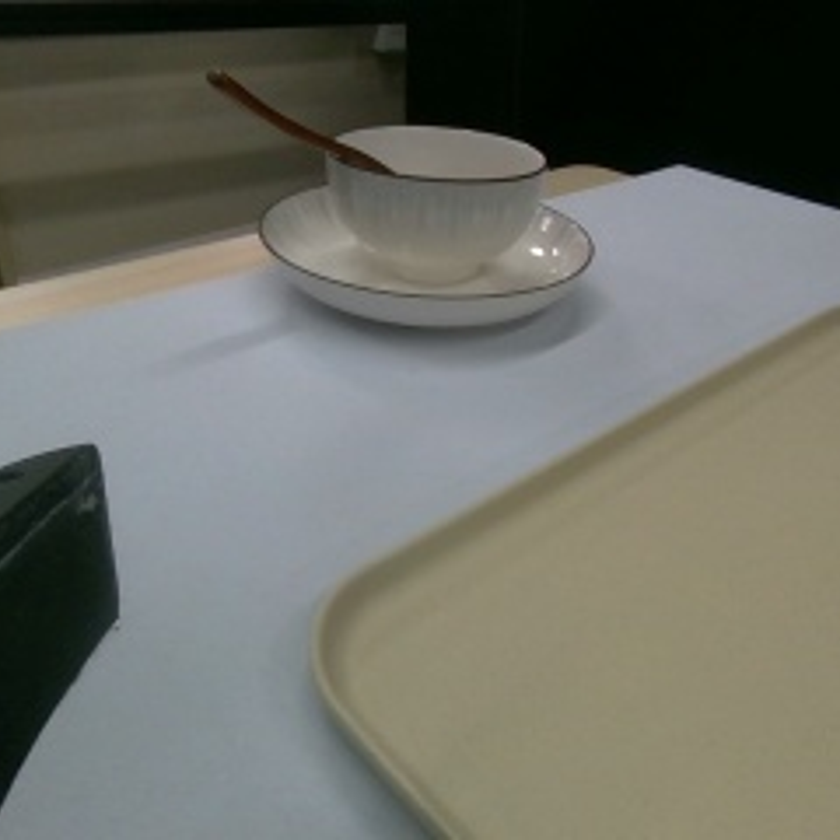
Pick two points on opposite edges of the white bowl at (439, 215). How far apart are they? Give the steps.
Actual span ≈ 10.3 cm
Edge pixels: (330, 204), (537, 204)
Apparent span = 537 - 330 = 207 px
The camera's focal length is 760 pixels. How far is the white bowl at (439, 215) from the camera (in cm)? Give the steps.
Depth = focal length · actual span / apparent span = 760 · 10.3 / 207 = 37.8 cm
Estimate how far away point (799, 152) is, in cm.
122.8
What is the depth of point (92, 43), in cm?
137.7
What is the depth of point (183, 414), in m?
0.31
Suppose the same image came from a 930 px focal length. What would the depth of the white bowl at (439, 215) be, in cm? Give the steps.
Depth = focal length · actual span / apparent span = 930 · 10.3 / 207 = 46.3 cm
